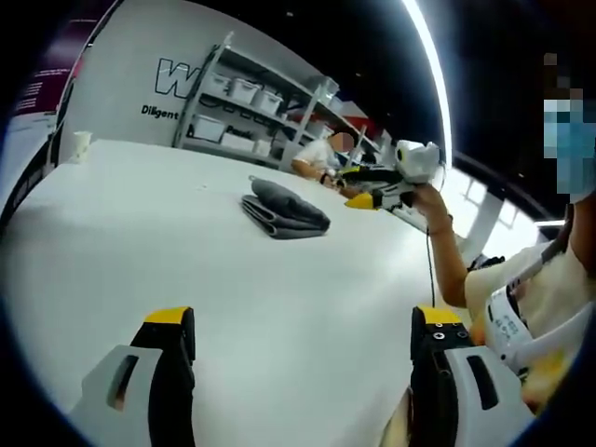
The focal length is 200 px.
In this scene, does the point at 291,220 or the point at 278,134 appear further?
the point at 278,134

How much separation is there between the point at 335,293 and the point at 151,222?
0.317 metres

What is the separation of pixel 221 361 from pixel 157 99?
276.2 centimetres

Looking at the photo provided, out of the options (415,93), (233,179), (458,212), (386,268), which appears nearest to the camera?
(386,268)

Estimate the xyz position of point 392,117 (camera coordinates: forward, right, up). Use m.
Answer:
(4.080, 2.288, 2.673)

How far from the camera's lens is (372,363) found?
175 millimetres

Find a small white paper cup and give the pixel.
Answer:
[81,144]

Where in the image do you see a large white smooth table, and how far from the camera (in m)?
(186, 233), 0.274 m

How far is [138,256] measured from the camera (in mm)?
179

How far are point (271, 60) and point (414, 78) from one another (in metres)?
2.357

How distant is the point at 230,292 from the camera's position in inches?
8.24

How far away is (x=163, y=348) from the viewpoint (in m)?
0.061

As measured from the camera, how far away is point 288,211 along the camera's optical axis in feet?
1.355

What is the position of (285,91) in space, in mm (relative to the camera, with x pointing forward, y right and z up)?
(2666, -263, 2130)

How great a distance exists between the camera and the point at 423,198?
0.335 metres

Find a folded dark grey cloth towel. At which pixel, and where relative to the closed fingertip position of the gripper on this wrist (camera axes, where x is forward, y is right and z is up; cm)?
(284,209), offset (28.6, -3.3, 7.9)

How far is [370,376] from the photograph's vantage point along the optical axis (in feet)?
0.512

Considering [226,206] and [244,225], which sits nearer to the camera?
[244,225]

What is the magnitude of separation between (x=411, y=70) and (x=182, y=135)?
338.6 centimetres

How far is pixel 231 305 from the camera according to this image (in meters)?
0.192
